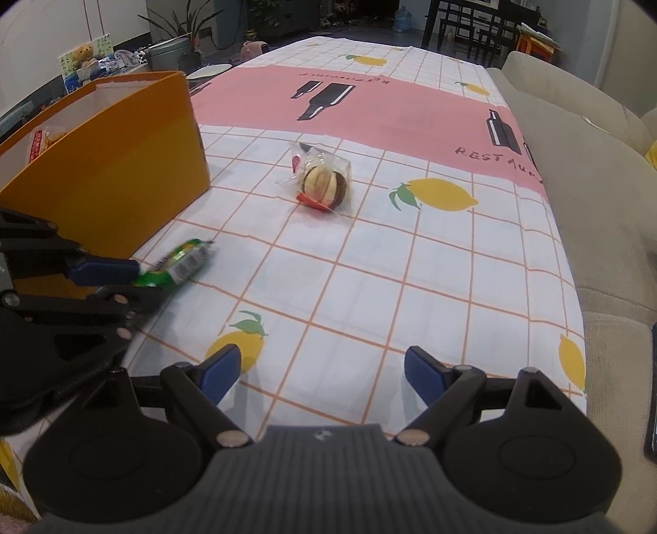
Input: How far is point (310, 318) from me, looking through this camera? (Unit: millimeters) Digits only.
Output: 186
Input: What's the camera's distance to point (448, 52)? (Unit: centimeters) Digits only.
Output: 267.4
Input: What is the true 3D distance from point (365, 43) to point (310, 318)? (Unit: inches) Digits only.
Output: 35.6
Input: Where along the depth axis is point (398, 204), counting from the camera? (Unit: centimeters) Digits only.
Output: 25.0
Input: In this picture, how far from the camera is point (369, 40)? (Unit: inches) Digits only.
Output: 102.6
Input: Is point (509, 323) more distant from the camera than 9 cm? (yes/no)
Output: Yes
